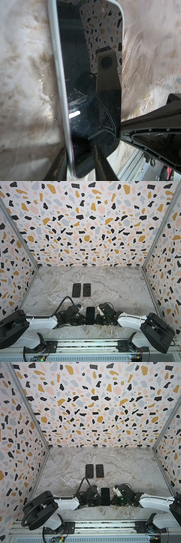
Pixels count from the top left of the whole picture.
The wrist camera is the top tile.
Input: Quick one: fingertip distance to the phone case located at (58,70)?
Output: 72 millimeters
